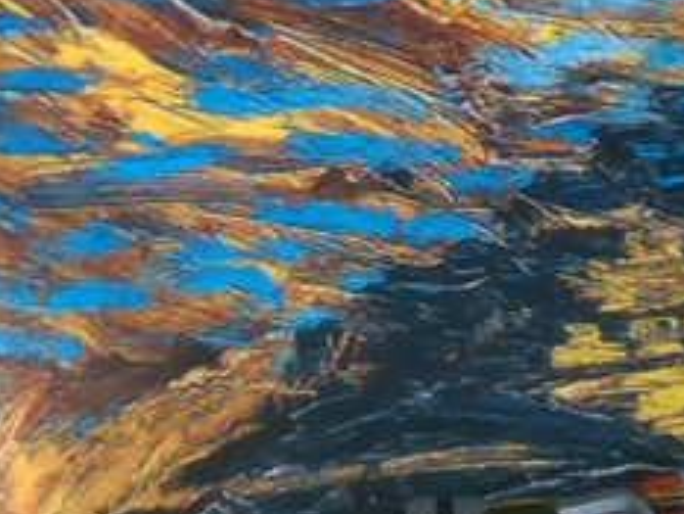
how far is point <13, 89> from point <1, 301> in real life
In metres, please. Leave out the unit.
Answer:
0.053
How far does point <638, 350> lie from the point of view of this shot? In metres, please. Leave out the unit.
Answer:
0.343
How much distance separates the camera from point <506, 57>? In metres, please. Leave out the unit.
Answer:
0.335
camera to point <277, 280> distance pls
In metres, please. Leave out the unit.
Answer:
0.344
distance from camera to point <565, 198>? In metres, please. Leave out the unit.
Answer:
0.339
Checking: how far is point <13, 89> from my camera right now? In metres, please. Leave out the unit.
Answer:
0.340
